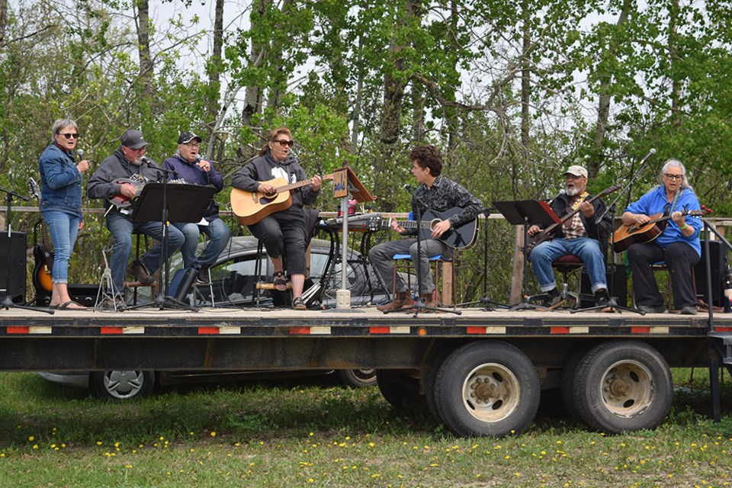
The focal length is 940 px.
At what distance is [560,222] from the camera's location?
7953 mm

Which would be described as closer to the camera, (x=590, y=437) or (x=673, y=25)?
(x=590, y=437)

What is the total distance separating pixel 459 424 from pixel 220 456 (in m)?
1.75

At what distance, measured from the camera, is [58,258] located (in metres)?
7.15

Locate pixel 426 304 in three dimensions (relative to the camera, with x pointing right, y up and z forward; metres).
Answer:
(0.50, -0.50, 7.65)

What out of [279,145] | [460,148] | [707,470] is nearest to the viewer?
[707,470]

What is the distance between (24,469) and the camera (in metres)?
6.07

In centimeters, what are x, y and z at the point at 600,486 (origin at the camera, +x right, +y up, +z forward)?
(144, -148, 573)

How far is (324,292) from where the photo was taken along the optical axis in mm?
8539

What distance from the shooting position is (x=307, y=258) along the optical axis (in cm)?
891

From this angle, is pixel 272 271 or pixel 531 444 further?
pixel 272 271

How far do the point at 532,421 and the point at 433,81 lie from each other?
11403 mm

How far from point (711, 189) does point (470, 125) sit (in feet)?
14.4

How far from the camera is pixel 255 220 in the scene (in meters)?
7.82

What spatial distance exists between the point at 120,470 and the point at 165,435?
3.75ft

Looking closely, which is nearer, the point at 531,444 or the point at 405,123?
the point at 531,444

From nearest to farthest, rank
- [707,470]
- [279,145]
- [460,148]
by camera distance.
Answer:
[707,470] → [279,145] → [460,148]

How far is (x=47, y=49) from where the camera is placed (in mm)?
21156

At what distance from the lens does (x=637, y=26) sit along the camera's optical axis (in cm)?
1867

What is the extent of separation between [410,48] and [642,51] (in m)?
4.85

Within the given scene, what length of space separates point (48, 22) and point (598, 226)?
15.7 meters

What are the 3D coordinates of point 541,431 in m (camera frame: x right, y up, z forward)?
(1.40, -1.50, 7.46)

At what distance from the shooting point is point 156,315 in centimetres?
639
